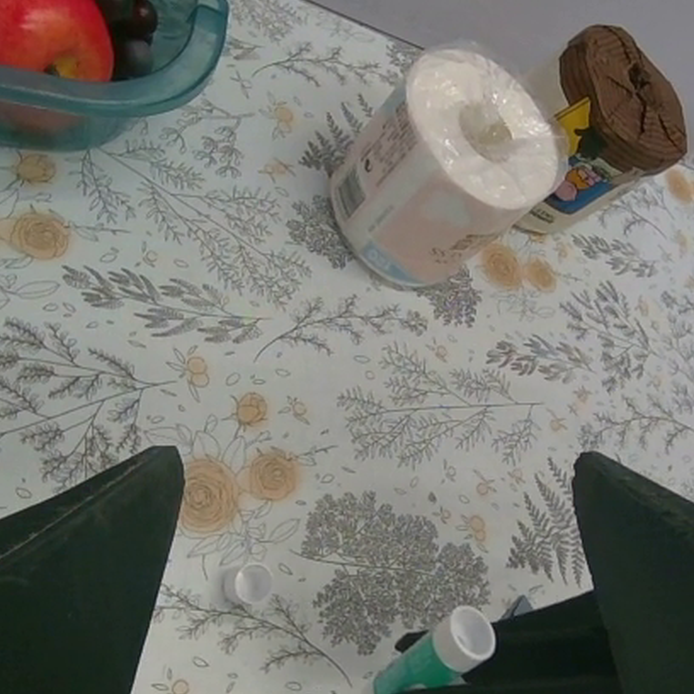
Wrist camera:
the small white cap located at (249,585) along-axis offset from the jaw tips = 0.055 m.
fingertips to the green-and-white glue stick = 0.114 m.
the small white cap located at (249,585) left-right relation to gripper = Left.
